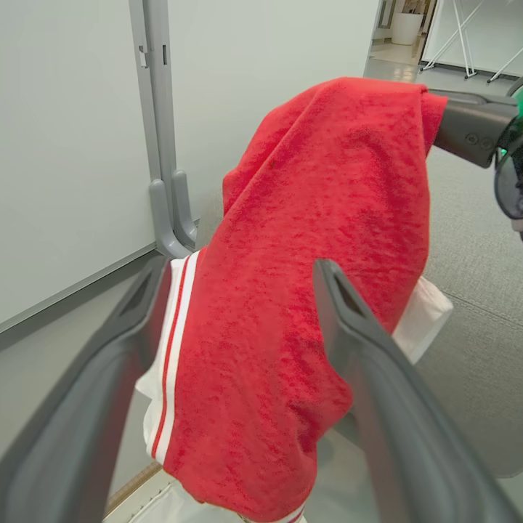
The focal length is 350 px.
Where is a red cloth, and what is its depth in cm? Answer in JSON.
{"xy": [326, 186], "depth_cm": 18.2}
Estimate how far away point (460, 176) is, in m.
0.547
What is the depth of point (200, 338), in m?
0.222
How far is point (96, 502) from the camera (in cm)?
6.1
